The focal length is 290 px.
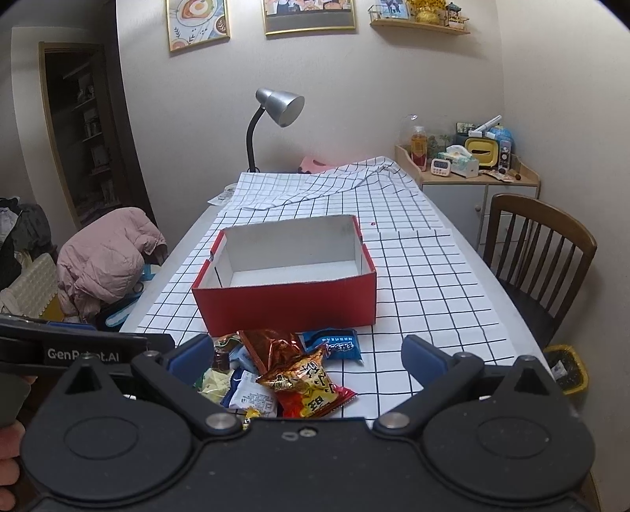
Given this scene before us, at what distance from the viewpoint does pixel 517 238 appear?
966 millimetres

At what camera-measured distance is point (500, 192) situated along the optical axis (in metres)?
0.99

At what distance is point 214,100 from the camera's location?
112.6 centimetres

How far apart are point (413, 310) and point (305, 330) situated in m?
0.19

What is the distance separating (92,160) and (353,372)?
3904mm

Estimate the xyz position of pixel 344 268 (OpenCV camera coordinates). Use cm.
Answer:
(7.4, 0.0, 62.7)

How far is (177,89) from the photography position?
3.550ft

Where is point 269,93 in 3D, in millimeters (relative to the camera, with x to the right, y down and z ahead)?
(-149, -640, 928)

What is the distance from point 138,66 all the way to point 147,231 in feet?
2.77

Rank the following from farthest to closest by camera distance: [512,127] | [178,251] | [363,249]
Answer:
[512,127] → [178,251] → [363,249]

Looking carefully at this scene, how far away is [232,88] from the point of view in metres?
1.10

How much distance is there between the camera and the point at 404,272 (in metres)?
0.59

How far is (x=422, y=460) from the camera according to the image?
4.4 cm

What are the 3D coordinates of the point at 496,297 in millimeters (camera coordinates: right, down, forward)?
(362, 56, 485)

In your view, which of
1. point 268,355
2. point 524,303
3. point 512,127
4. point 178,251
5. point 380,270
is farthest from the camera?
point 512,127

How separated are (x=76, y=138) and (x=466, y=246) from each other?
153.23 inches

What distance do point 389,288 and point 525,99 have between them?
1.21m

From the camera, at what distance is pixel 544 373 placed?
0.07 meters

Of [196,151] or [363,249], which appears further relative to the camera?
[196,151]

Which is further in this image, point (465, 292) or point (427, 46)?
point (427, 46)

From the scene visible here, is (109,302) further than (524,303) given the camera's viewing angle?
Yes

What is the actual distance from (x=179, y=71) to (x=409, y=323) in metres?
1.39

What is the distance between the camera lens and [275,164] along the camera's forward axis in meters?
1.31
